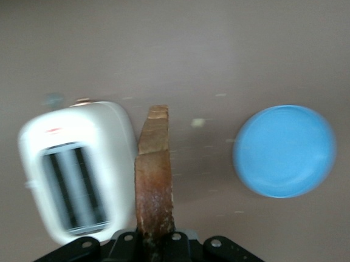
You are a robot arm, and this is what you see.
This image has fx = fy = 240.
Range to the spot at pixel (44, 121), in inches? Approx. 13.6 inches.
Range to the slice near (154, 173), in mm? Approx. 121 millimetres.
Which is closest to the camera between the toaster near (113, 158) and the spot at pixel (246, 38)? The toaster near (113, 158).
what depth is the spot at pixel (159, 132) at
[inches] Approx. 5.8 inches.
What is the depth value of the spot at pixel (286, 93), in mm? Approx. 494 millimetres.
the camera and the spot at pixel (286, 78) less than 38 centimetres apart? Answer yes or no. No.
